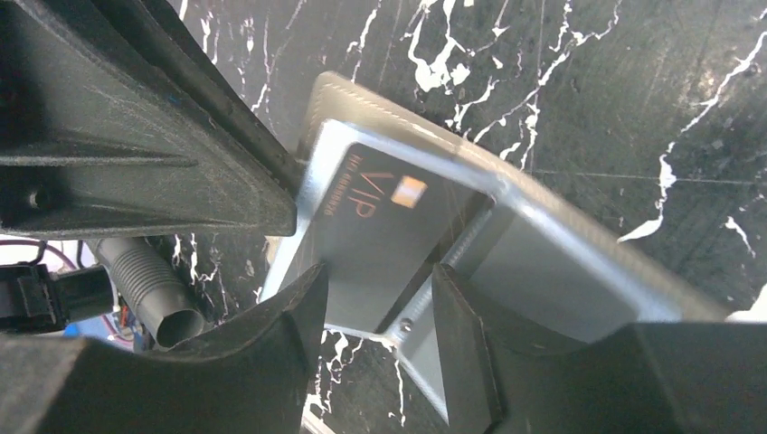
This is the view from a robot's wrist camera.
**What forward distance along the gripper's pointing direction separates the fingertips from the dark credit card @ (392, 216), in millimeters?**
8 mm

